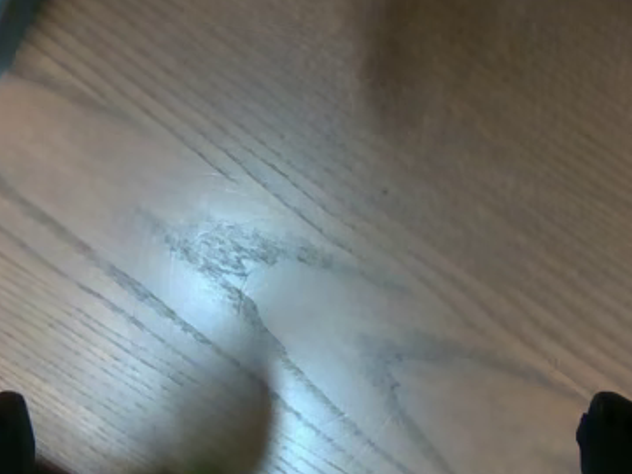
Q: Say the depth of the spot at (x=198, y=198). [meters]
A: 0.262
Q: How far apart are the spot at (x=484, y=144) and the spot at (x=356, y=168) in real space, point to point (meters)?
A: 0.056
Q: How far off is the spot at (x=233, y=7) from whoever took this picture (meters)?
A: 0.242
